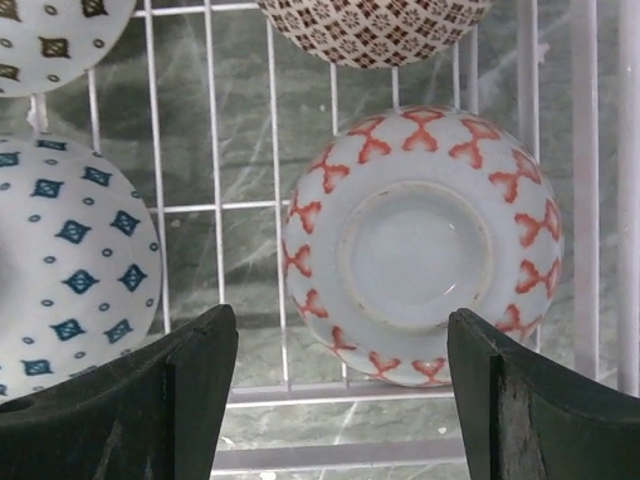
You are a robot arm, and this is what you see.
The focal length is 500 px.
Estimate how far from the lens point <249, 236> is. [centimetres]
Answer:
26.3 centimetres
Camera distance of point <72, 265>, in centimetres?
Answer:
18.3 centimetres
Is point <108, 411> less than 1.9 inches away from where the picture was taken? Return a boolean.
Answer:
false
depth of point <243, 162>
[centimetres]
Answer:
26.2 centimetres
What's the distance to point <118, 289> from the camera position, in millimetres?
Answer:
196 millimetres
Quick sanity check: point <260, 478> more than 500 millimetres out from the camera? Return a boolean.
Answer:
false
